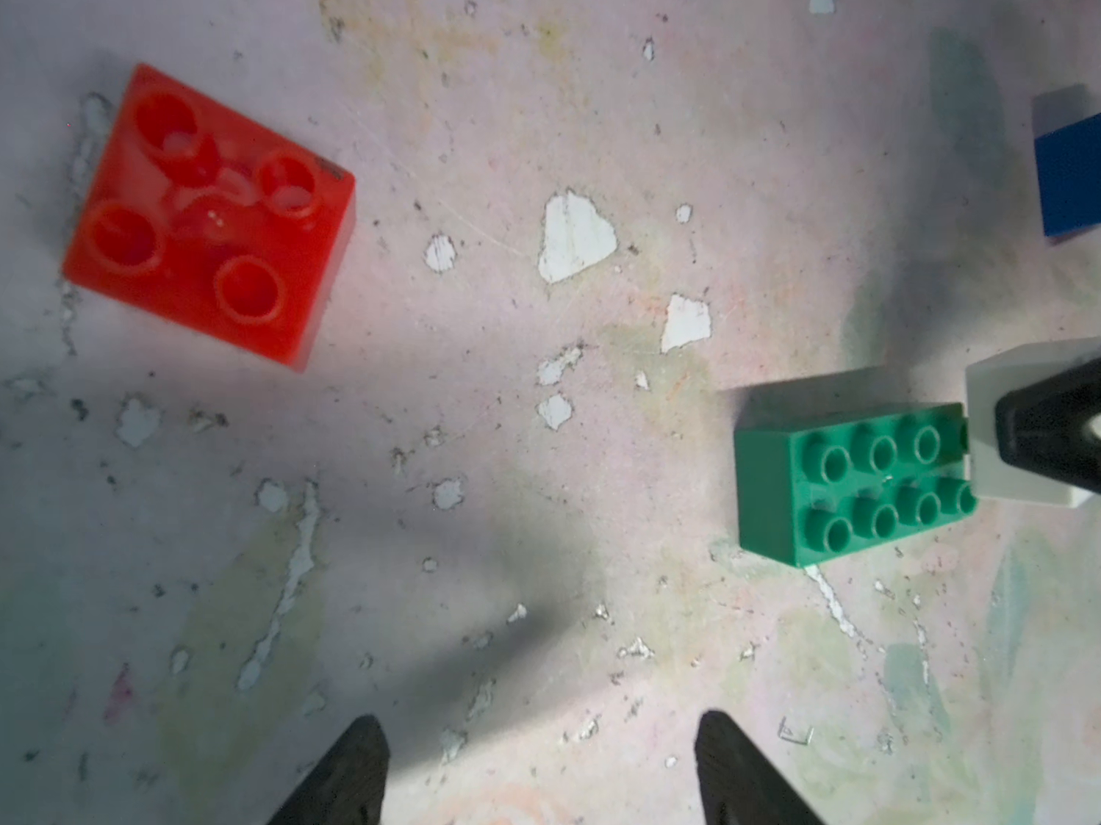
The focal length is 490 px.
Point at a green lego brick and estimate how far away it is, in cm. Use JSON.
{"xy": [847, 483], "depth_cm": 12.0}
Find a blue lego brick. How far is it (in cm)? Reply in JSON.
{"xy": [1082, 156], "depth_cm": 15.7}
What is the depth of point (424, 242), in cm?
10.1
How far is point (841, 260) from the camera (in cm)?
13.9
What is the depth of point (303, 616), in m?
0.10
